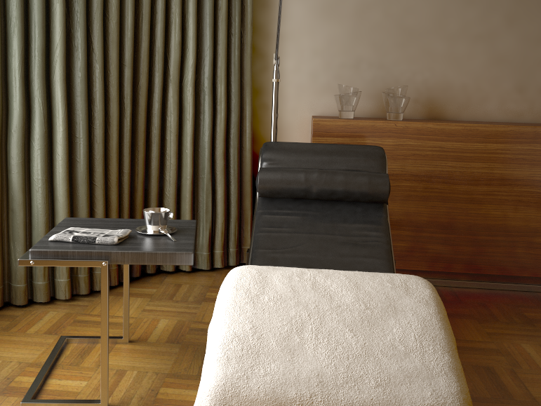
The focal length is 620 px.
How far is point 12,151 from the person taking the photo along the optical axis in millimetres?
2722

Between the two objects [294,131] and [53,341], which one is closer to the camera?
[53,341]

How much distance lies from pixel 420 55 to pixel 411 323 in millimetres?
2454

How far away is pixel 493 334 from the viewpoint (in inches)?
111

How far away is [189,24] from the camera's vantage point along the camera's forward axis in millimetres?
3252

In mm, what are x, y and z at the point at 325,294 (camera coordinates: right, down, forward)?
(149, 248, 1705)

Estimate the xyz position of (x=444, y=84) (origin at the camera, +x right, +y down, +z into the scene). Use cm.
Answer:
(103, -71, 372)

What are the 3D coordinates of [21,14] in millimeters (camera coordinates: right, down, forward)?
(-1086, -822, 2616)

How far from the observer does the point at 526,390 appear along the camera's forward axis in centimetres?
230

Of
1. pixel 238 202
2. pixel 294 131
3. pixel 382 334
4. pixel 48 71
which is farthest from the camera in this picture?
pixel 294 131

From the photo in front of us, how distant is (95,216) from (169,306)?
57 centimetres

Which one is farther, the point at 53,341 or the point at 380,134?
the point at 380,134

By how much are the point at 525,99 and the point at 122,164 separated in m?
2.37

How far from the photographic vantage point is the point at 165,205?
340cm

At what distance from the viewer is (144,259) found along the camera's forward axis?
196 centimetres

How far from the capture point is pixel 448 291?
11.2ft

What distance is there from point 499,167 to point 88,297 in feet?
7.33

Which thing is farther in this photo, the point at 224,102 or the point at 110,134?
the point at 224,102

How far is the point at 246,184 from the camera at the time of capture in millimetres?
3627

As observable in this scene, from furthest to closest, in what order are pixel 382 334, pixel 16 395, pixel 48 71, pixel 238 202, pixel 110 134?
pixel 238 202
pixel 110 134
pixel 48 71
pixel 16 395
pixel 382 334

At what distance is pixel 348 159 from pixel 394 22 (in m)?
1.29

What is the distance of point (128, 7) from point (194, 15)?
1.27ft

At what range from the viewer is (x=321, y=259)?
2.48m
